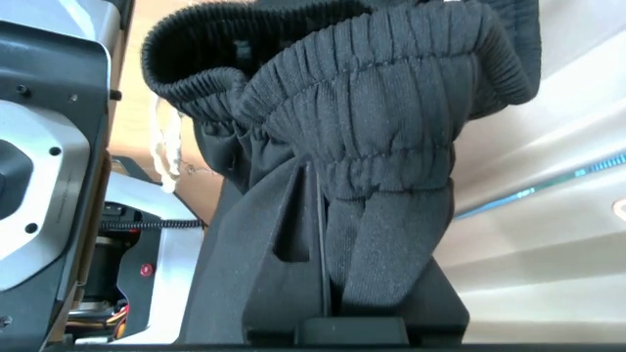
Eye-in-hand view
How far from the camera would you say the point at column 33, row 293 is? Reply in plain English.
Answer:
It's about 22.4 centimetres away.
At what distance from the camera does the point at column 60, row 195 appear? Reply in plain English.
Answer:
The camera is 23.9 centimetres from the point at column 60, row 195.
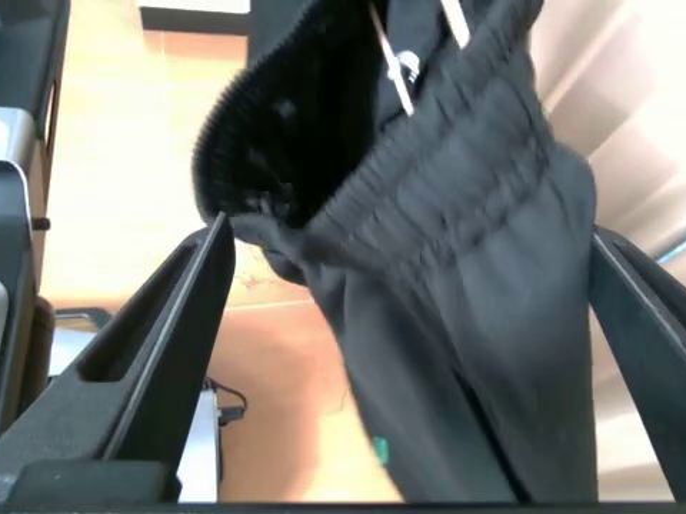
How far from the camera would you say the point at column 619, row 176 is? Reply in plain English.
Answer:
It's about 77.9 centimetres away.
At what distance from the camera does the point at column 616, row 194 appear? Reply in plain English.
Answer:
The camera is 79.5 centimetres from the point at column 616, row 194.
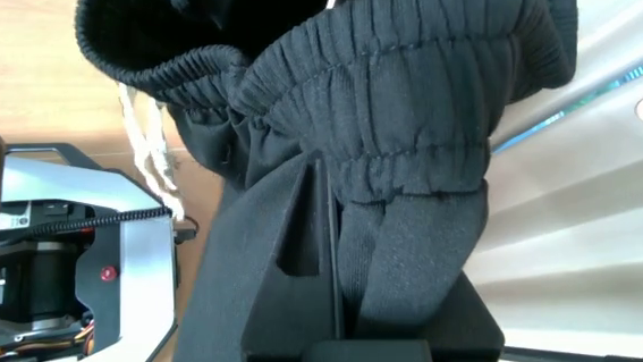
How far from the camera would you say the point at column 47, row 114 is? Reply in plain English.
Answer:
It's about 99.6 centimetres away.
At what distance from the camera does the point at column 55, row 237 appear? Reply in plain English.
Answer:
The camera is 74.9 centimetres from the point at column 55, row 237.
